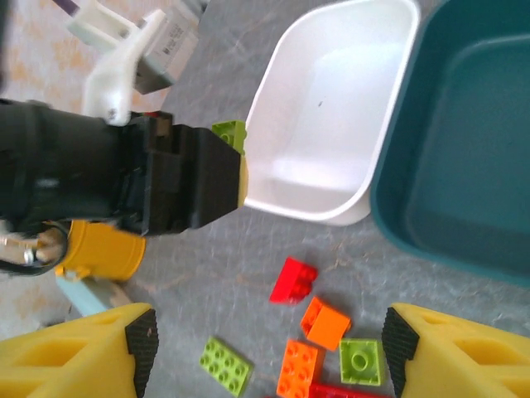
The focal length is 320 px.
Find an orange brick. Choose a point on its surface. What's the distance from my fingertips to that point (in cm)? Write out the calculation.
Where the fingertips would meet: pixel (269, 318), depth ≈ 9.3 cm
Orange brick: pixel (325, 325), depth ≈ 28.2 cm
Forward = object depth - fingertip depth = 28.2 - 9.3 = 18.9 cm
Right of the fingertips ≈ 4.9 cm
Down from the fingertips ≈ 7.8 cm
Total distance = √(forward² + right² + down²) = √(18.9² + 4.9² + 7.8²) = 21.0 cm
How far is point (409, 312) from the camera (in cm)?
8.2
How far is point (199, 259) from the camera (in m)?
0.429
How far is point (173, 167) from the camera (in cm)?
16.4
